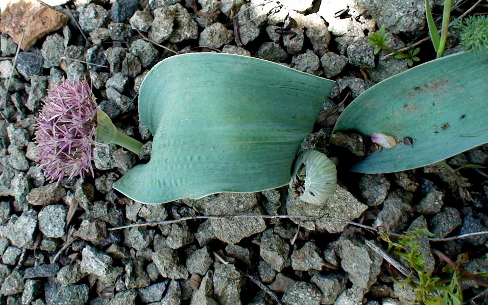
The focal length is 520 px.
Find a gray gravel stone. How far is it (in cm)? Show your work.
Pixel: (327, 210)
Edge pixels: (288, 214), (366, 208)
Size in the image = √((366 - 288)² + (214 - 208)²) = 78 px
True size ≈ 4.8 cm
Depth = focal length · true size / size in the image = 520 · 4.8 / 78 = 32.0 cm
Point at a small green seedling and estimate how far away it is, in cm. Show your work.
Pixel: (383, 44)
Edge pixels: (369, 35), (418, 60)
Size in the image = √((418 - 369)² + (60 - 35)²) = 55 px
True size ≈ 3.5 cm
Depth = focal length · true size / size in the image = 520 · 3.5 / 55 = 33.1 cm
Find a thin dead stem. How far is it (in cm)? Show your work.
Pixel: (239, 217)
Edge pixels: (110, 228), (375, 228)
Size in the image = 375 - 110 = 265 px
True size ≈ 16.6 cm
Depth = focal length · true size / size in the image = 520 · 16.6 / 265 = 32.6 cm
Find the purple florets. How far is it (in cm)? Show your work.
Pixel: (66, 131)
Edge pixels: (59, 183), (72, 83)
Size in the image = √((72 - 59)² + (183 - 83)²) = 101 px
True size ≈ 6.0 cm
Depth = focal length · true size / size in the image = 520 · 6.0 / 101 = 30.9 cm
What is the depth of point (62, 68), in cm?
38.8
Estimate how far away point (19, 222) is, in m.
0.353
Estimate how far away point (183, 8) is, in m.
0.373
